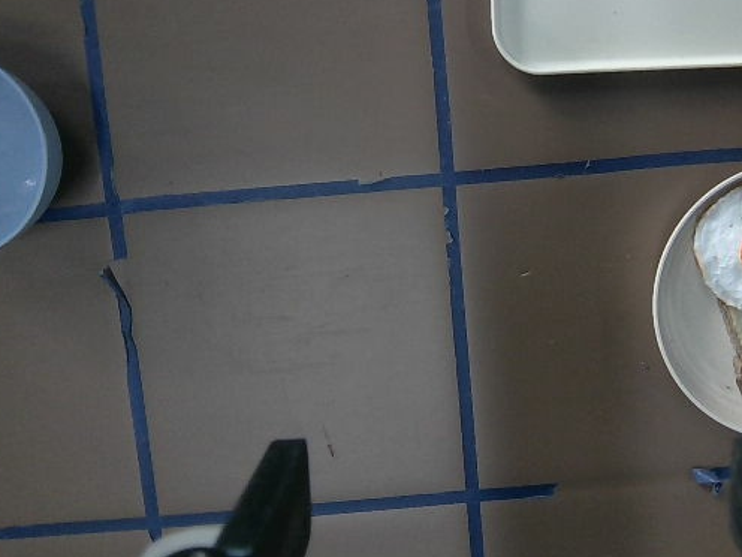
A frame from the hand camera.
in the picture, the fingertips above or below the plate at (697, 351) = Below
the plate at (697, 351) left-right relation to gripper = Right
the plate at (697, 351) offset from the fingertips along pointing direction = 33 centimetres
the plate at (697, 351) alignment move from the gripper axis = 16 centimetres to the right and 8 centimetres down
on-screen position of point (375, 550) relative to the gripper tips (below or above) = Below
